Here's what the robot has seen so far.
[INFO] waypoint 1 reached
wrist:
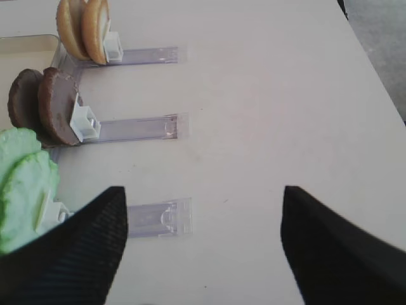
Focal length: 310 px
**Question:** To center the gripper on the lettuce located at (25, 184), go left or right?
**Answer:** Left.

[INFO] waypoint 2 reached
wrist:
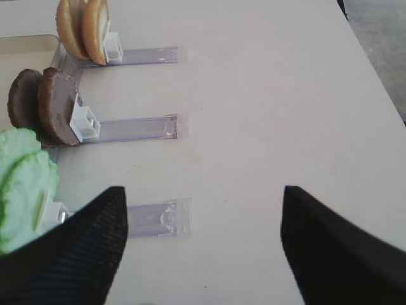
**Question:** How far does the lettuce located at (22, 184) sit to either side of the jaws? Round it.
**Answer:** Left: 15 cm.

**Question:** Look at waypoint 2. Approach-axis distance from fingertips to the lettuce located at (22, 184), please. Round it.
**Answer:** 13 cm.

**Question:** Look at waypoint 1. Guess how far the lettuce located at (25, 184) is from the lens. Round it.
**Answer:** 27 cm.

